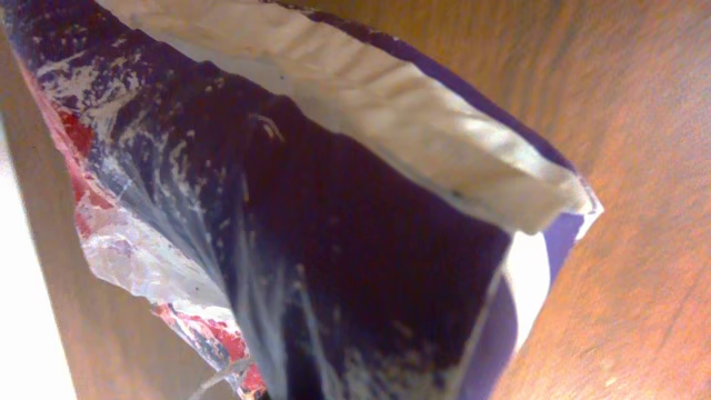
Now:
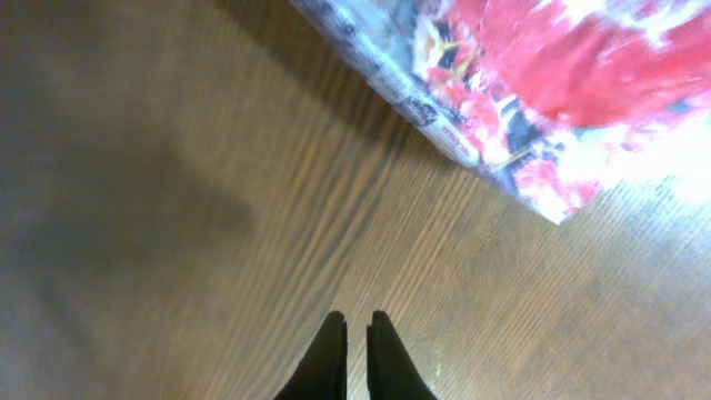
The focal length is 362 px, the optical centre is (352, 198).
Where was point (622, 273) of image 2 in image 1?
out of view
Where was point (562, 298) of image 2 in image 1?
out of view
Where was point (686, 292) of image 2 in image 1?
out of view
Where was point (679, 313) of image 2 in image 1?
out of view
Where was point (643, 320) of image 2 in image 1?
out of view
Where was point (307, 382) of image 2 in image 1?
on the gripper
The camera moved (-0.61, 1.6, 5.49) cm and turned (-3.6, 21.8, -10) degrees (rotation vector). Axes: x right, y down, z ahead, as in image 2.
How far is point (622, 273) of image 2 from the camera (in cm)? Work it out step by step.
In image 1: out of view, so can't triangulate
Estimated depth ≈ 16.2 cm
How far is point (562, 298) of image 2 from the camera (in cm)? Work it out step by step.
In image 1: out of view, so can't triangulate
Estimated depth ≈ 16.7 cm
